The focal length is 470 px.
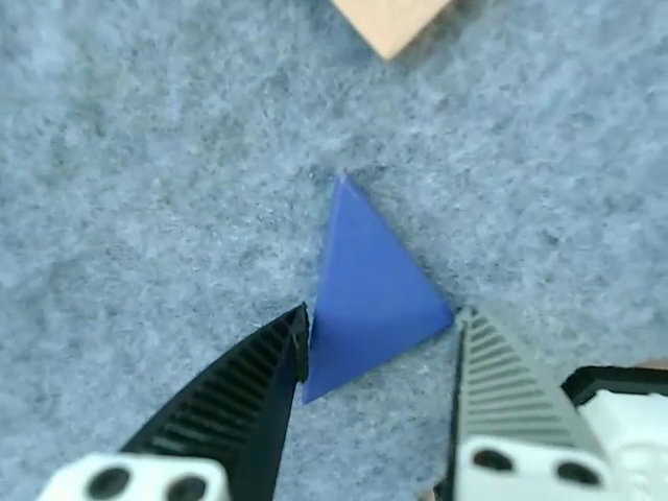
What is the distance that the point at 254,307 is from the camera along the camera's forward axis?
0.407ft

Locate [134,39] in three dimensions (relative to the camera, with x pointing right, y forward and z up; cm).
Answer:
(-4.0, 9.5, 4.3)

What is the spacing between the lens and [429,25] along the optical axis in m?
0.095

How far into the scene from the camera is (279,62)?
3.83 inches

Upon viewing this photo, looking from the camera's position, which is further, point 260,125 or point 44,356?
point 44,356

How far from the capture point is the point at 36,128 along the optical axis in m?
0.102

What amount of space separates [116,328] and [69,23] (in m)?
0.074

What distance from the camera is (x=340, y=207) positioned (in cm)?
10.4

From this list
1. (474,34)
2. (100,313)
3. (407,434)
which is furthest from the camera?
(407,434)

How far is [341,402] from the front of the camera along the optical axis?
14.0 centimetres

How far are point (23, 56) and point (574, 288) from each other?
13.7 centimetres

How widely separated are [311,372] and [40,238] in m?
0.074

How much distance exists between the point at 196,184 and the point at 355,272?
4.2 cm

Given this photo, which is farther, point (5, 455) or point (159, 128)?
point (5, 455)

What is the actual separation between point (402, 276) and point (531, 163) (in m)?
0.039

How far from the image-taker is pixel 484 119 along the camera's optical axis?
103 millimetres

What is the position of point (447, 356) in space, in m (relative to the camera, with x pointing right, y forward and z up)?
(0.031, 0.131, -0.029)

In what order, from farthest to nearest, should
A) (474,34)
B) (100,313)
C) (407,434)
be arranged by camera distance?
(407,434)
(100,313)
(474,34)

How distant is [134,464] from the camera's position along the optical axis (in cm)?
7.3

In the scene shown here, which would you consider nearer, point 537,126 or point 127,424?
point 537,126

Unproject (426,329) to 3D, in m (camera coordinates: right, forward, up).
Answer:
(0.023, 0.118, -0.019)

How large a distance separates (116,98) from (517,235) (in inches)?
3.79

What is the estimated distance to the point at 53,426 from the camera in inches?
5.57
